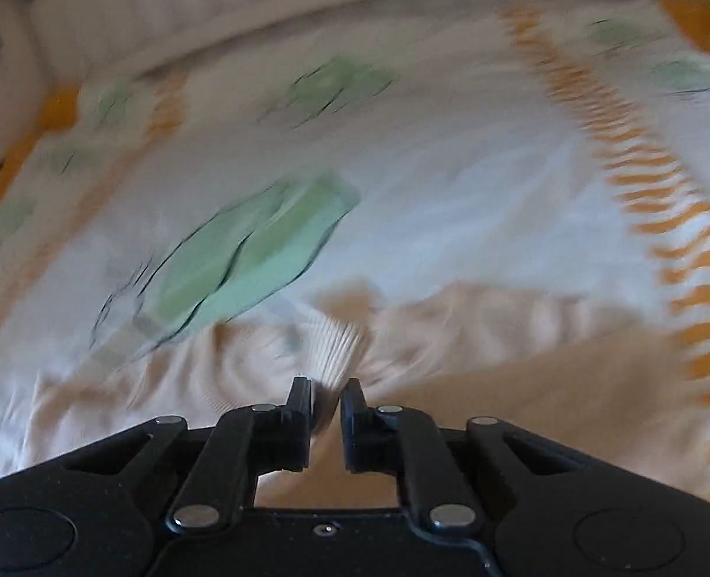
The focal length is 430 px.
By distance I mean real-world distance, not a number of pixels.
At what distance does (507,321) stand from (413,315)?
0.06m

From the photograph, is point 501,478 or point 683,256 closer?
point 501,478

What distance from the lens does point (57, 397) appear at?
0.30 meters

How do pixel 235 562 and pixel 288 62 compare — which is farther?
pixel 288 62

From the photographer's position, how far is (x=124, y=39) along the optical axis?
3.254 feet

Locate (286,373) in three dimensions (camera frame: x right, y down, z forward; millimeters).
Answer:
(-44, 55, 276)

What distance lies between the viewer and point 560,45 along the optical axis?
75.7 centimetres

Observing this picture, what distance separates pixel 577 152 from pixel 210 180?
0.51 metres

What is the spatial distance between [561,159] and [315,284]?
289 millimetres

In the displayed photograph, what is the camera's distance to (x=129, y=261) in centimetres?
50.3

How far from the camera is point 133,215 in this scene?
0.61 meters

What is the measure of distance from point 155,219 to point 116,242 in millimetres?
67

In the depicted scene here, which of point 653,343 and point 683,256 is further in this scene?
point 683,256

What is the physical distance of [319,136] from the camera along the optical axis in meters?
0.64

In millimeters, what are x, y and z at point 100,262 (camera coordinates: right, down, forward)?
(-345, -35, 518)

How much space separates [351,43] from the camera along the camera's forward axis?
2.821 feet

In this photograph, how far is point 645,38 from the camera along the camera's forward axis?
657mm

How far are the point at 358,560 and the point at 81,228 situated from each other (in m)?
0.76

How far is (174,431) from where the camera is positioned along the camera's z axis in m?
0.08

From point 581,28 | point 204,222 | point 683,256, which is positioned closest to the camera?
point 683,256

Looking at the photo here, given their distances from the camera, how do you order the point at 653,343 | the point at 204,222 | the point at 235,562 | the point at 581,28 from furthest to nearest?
the point at 581,28 → the point at 204,222 → the point at 653,343 → the point at 235,562

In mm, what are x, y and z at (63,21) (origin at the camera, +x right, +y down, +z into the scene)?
(-890, -838, 929)

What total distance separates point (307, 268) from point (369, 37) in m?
0.73
